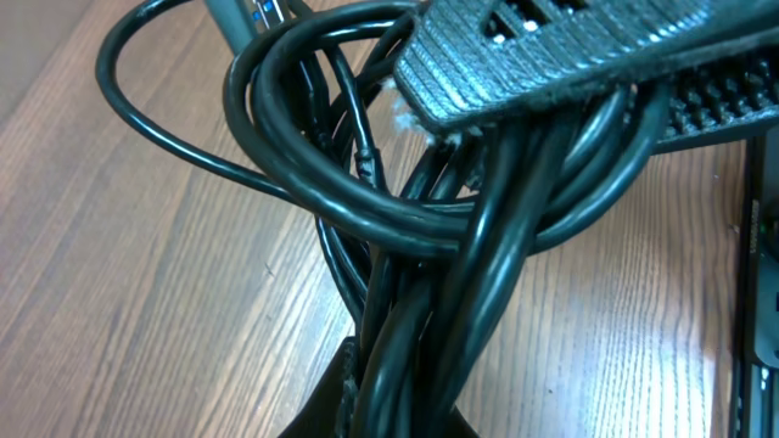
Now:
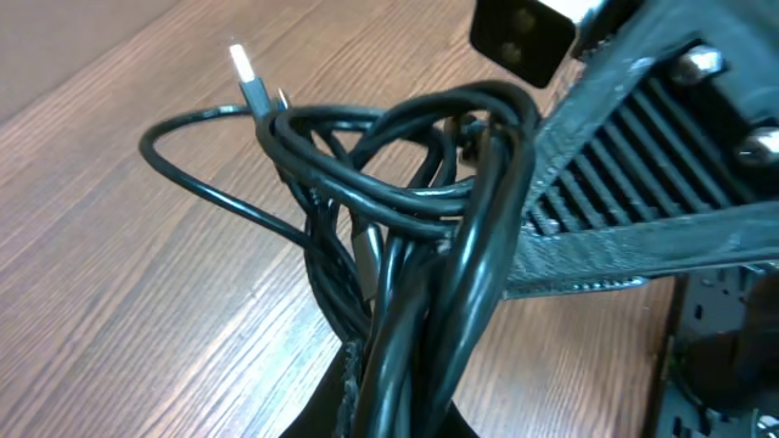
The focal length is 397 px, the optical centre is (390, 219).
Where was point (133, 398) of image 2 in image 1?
[179, 403]
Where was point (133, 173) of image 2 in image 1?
[115, 178]
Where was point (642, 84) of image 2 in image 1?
moved
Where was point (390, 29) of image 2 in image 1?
out of view
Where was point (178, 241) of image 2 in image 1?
[179, 236]
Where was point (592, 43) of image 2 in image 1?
moved
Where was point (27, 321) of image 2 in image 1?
[59, 352]
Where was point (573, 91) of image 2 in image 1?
moved
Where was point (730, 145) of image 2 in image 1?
moved
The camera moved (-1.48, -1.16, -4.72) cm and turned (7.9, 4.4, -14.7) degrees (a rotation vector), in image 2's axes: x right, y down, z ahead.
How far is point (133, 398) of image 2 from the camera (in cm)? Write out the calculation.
Same point in image 1: (179, 403)
Lens distortion: small
Corrected for the turn = (179, 403) rotated by (-7.9, -4.4, 14.7) degrees = (68, 412)
Disparity in x = 68 − 133 = -65 px
Pixels from centre = 68 − 390 = -322 px
Depth = (focal length × move right − pixels from centre × move ahead) ÷ disparity = (397 × (-1.48) − (-322) × (-4.72)) ÷ (-65) = (-587.56 − 1519.84) ÷ (-65) = -2107.4 ÷ (-65) = 32.4 cm
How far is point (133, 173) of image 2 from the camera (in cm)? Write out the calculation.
Same point in image 1: (115, 178)
Lens distortion: small
Corrected for the turn = (115, 178) rotated by (-7.9, -4.4, 14.7) degrees = (87, 156)
Disparity in x = 87 − 133 = -46 px
Pixels from centre = 87 − 390 = -303 px
Depth = (focal length × move right − pixels from centre × move ahead) ÷ disparity = (397 × (-1.48) − (-303) × (-4.72)) ÷ (-46) = (-587.56 − 1430.16) ÷ (-46) = -2017.72 ÷ (-46) = 43.9 cm
